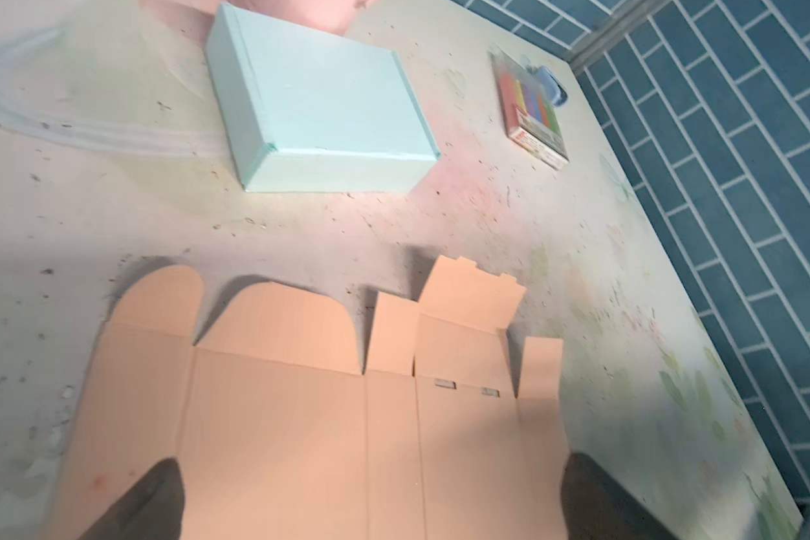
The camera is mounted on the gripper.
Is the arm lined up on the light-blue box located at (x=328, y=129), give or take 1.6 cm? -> no
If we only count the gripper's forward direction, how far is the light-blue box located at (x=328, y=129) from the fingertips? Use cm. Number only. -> 22
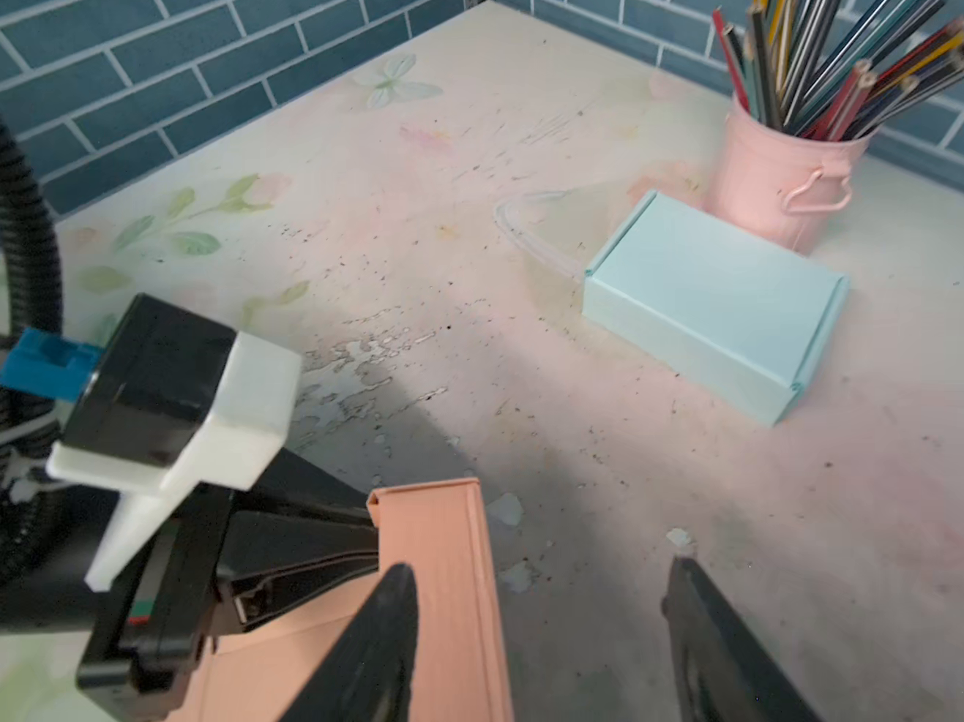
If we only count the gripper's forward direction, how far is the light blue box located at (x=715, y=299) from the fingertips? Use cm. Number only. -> 24
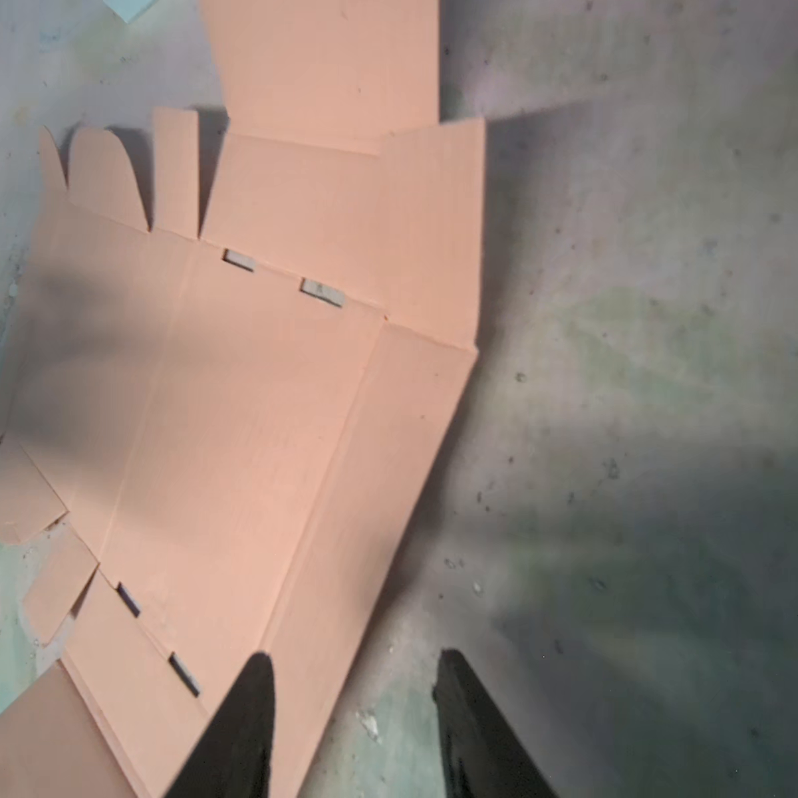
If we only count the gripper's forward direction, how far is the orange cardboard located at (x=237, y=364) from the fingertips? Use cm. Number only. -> 10
